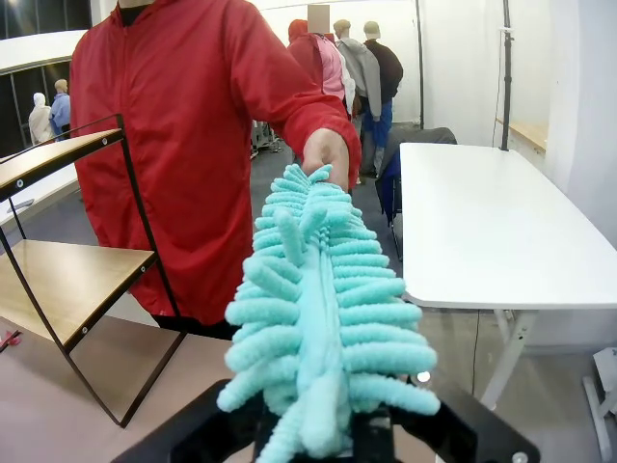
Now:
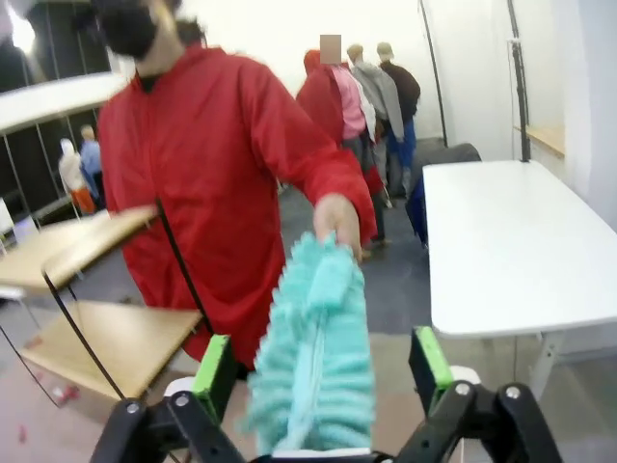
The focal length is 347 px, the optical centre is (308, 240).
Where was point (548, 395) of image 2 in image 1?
[507, 386]
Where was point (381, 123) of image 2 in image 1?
[359, 100]
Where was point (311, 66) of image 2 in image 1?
[296, 34]
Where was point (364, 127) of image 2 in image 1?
[343, 100]
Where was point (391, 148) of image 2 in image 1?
[367, 125]
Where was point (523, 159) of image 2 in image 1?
[503, 148]
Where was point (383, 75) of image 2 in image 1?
[367, 53]
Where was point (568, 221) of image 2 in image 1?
[546, 208]
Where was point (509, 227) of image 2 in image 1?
[486, 206]
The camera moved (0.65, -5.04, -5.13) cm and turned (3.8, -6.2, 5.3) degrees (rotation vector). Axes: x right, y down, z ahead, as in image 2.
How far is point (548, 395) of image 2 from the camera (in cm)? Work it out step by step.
Same point in image 1: (507, 386)
Lens distortion: too large to triangulate
Depth ≈ 113.1 cm
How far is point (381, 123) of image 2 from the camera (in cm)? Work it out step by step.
Same point in image 1: (359, 100)
Lens distortion: too large to triangulate
Depth ≈ 293.8 cm
